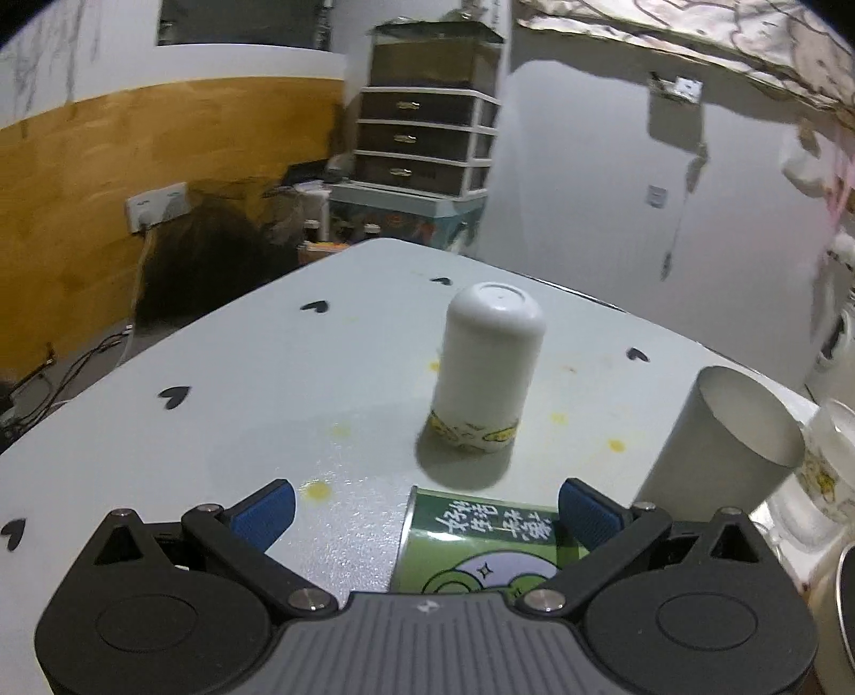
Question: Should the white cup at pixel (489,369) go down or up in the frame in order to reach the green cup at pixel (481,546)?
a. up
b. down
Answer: b. down

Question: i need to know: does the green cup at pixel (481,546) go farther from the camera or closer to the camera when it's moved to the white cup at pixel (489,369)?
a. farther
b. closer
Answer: a. farther

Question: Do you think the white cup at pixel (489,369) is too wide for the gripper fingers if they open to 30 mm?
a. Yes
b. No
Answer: a. Yes

